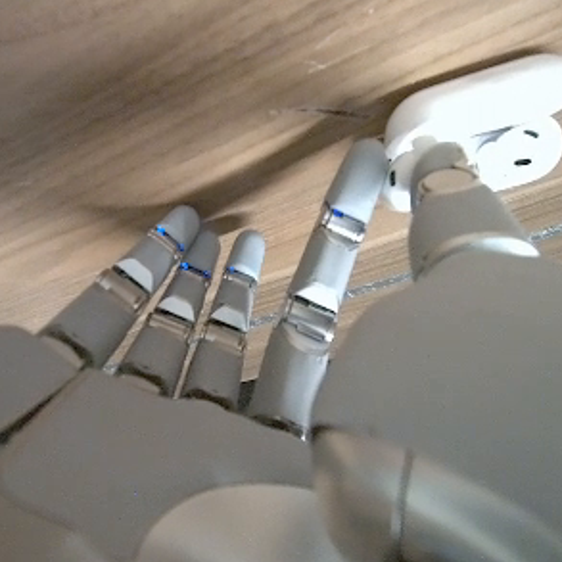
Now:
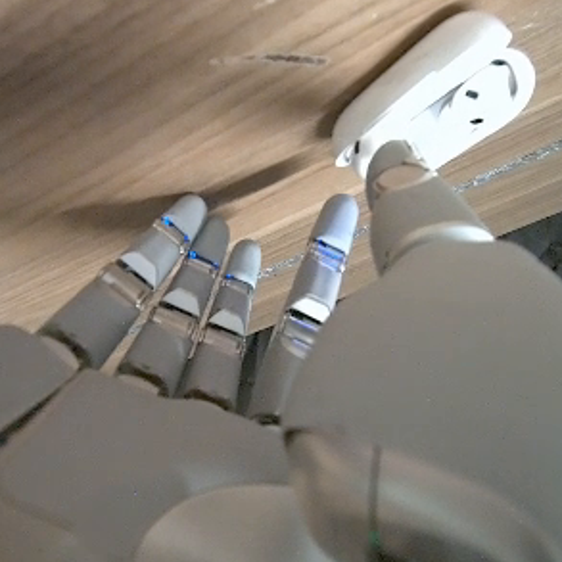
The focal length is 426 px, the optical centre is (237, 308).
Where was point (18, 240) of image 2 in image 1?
[99, 247]
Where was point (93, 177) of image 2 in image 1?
[165, 199]
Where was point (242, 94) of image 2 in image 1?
[295, 140]
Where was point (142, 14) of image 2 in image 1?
[217, 74]
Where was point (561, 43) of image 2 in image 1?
out of view
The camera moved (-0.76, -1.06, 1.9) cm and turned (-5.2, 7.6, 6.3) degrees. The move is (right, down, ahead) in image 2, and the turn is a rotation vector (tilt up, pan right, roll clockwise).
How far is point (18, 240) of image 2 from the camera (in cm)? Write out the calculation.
In image 1: (99, 247)
Lens distortion: small
With the camera's turn undone = (99, 247) rotated by (5.2, -7.6, -6.3) degrees = (22, 222)
Shift in y = 222 - 240 = -18 px
Pixels from centre = 222 - 308 = -86 px
Depth = (focal length * move down - pixels from centre * move ahead) / shift = (426 * (-1.06) - (-86) * 1.9) / (-18) = (-451.56 - (-163.4)) / (-18) = -288.16 / (-18) = 16.0 cm
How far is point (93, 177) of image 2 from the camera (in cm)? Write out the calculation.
In image 1: (165, 199)
Lens distortion: small, but non-square pixels can throw off triangulation
Estimated depth ≈ 14.2 cm
